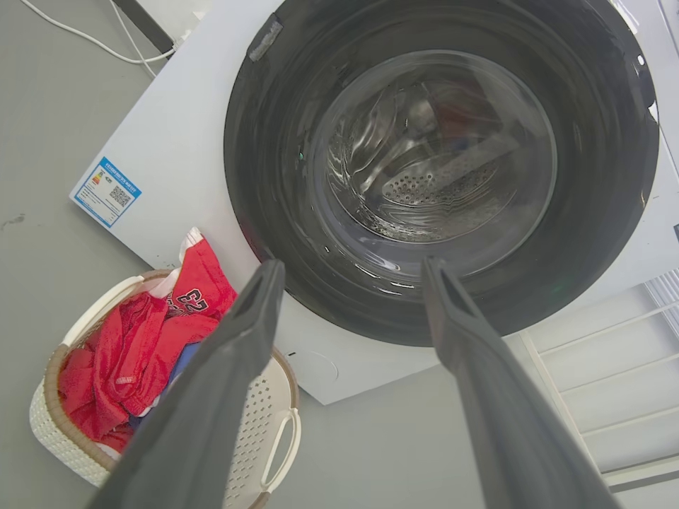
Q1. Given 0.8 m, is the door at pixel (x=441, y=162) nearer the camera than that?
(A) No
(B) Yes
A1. B

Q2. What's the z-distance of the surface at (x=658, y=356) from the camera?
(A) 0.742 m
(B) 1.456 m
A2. B

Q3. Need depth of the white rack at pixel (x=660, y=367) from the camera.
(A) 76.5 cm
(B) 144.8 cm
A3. B

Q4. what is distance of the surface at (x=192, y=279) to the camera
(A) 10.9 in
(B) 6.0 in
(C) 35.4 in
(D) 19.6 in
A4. D

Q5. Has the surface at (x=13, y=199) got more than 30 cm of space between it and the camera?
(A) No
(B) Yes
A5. B

